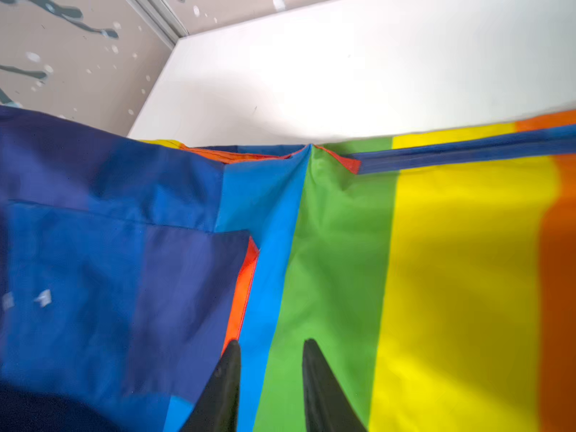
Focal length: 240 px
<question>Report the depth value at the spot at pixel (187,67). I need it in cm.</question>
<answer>41.6</answer>
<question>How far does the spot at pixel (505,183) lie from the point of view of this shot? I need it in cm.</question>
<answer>15.7</answer>
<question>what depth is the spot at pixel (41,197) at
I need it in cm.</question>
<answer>11.9</answer>
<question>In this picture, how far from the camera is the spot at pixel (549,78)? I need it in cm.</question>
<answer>16.9</answer>
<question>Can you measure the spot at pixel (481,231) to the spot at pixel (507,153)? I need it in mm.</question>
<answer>53</answer>
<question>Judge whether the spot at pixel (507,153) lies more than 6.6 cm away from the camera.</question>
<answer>yep</answer>
